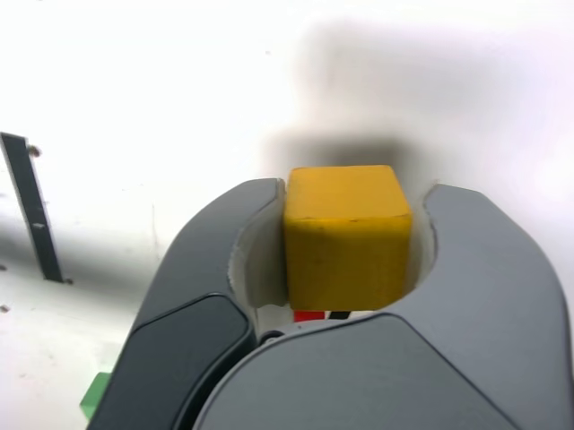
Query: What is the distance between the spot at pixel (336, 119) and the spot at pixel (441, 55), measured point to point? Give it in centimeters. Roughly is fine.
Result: about 7 cm
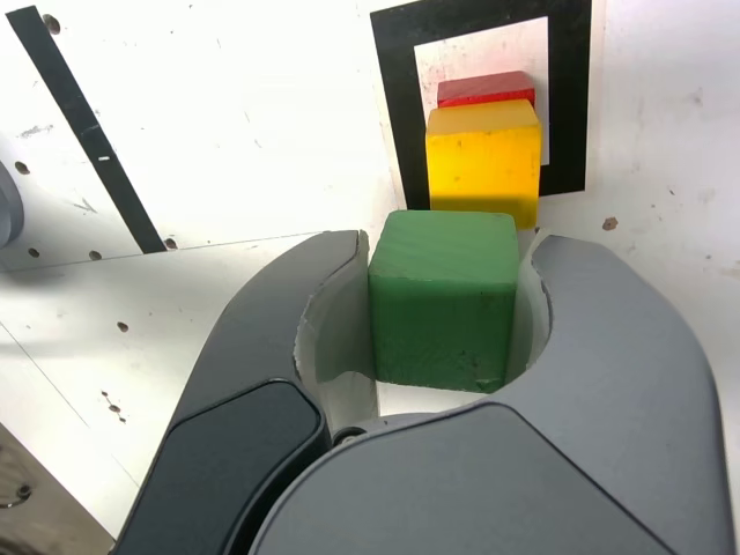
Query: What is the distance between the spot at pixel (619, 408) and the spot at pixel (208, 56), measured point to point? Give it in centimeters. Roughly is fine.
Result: about 25 cm
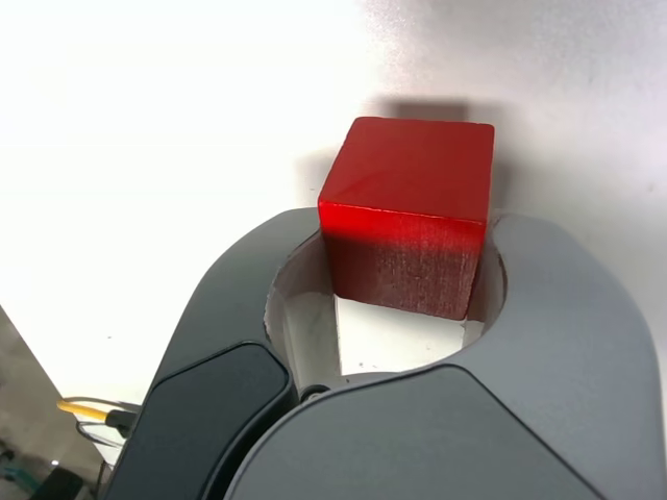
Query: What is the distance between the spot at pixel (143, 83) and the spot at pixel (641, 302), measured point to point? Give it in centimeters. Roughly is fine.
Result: about 23 cm
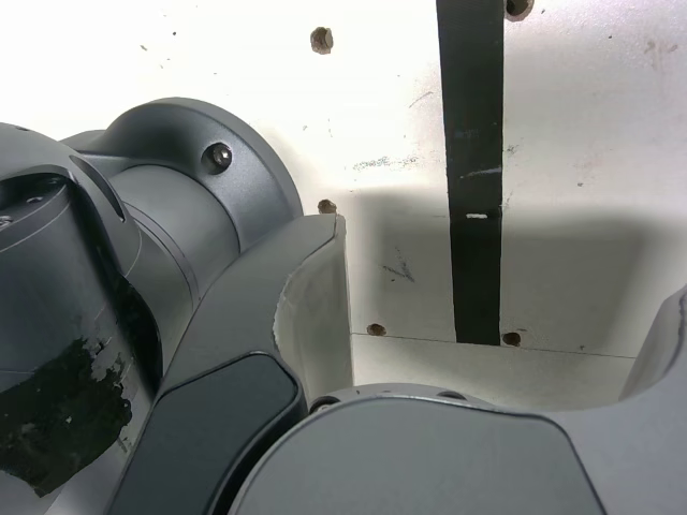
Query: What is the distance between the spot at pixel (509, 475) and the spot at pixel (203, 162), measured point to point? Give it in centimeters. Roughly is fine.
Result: about 16 cm
